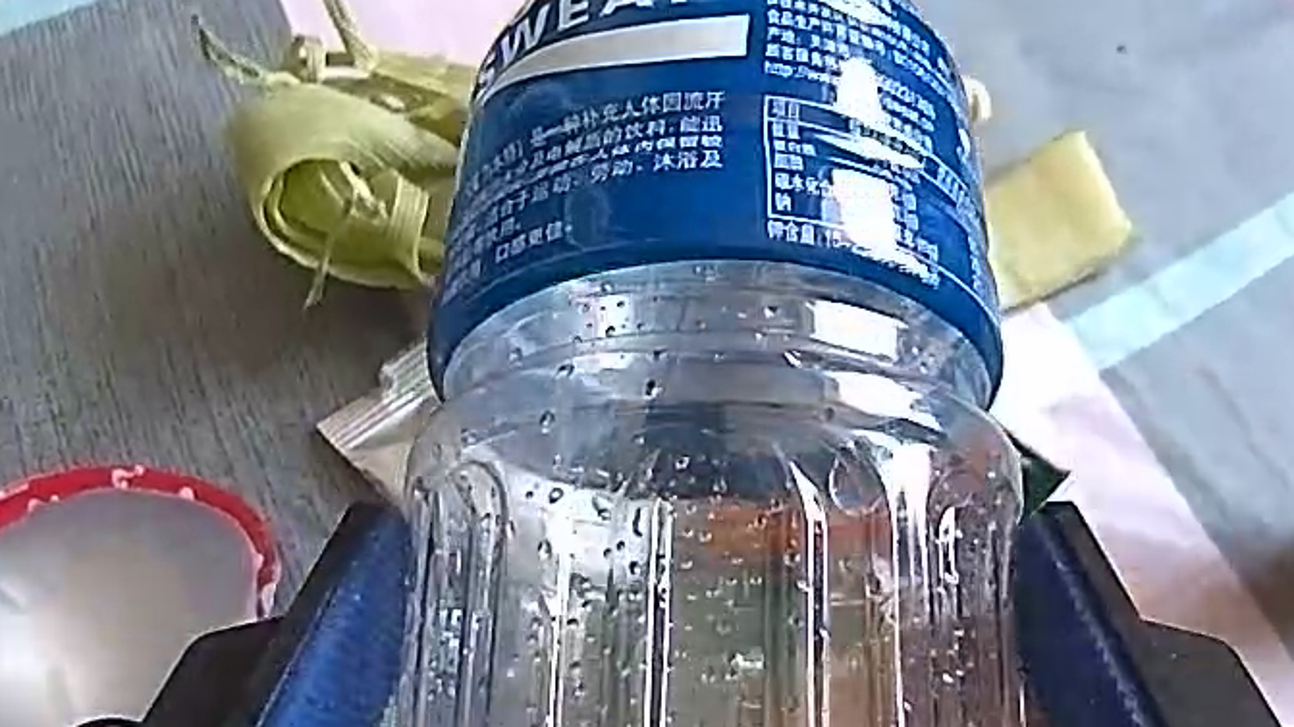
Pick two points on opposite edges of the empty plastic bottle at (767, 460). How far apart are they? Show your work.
Real size ≈ 6.3 cm
Endpoints: (406, 477), (1012, 450)
Size in the image = √((1012 − 406)² + (477 − 450)²) = 607 px
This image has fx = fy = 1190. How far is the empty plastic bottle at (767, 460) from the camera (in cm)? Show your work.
Depth = focal length × real size / size in the image = 1190 × 6.3 / 607 = 12.4 cm
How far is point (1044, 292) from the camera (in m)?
0.269
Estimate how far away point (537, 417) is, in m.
0.116
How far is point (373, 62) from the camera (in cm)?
25.7
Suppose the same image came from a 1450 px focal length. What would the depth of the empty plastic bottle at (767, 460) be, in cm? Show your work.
Depth = focal length × real size / size in the image = 1450 × 6.3 / 607 = 15.0 cm
